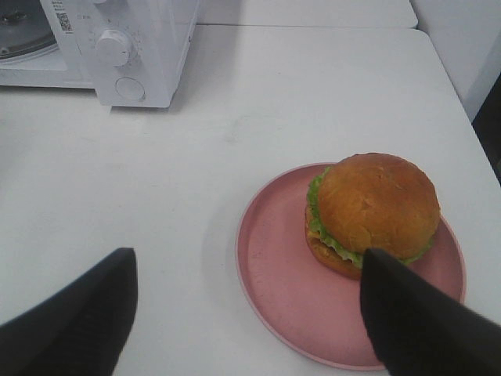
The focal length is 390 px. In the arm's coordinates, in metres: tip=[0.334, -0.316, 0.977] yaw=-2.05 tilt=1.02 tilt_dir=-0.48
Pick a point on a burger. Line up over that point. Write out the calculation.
Burger: pixel (373, 211)
Where the gripper would land: below the image
Gap right in the image ≈ 0.104 m
Gap up in the image ≈ 0.119 m
Image right, in the arm's axes = (cos(yaw), sin(yaw)) = (cos(-2.05), sin(-2.05)) = (-0.461, -0.887)
Image up, in the arm's axes = (-sin(yaw), cos(yaw)) = (0.887, -0.461)
Move = gap right * image right + gap up * image up = 0.104 * (-0.461, -0.887) + 0.119 * (0.887, -0.461) = (0.058, -0.147) m
Goal = tip + move = (0.334, -0.316) + (0.058, -0.147) = (0.392, -0.463) m
Distance to move = sqrt(0.058^2 + (-0.147)^2) = 0.158 m
Already lined up (within 0.02 m)? 0.158 >= 0.02, so no
